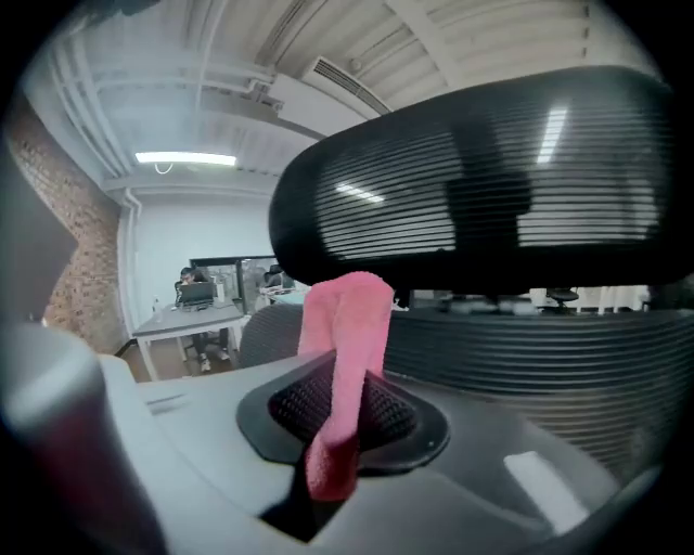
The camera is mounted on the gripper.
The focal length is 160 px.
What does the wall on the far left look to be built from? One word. Brick
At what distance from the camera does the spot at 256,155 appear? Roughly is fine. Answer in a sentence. From the viewpoint of this photo, the spot at 256,155 is 2.0 m away.
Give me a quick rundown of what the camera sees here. It's a wide fisheye view of an office with mesh-backed chairs close to the camera and something pink and soft hanging in the foreground. Further back, a person sits at a desk with a laptop. There's a brick wall on the left and pipes and a strip light on the ceiling.
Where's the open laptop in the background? It's on the desk, in front of the seated person.
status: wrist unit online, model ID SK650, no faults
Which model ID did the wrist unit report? Model ID SK650
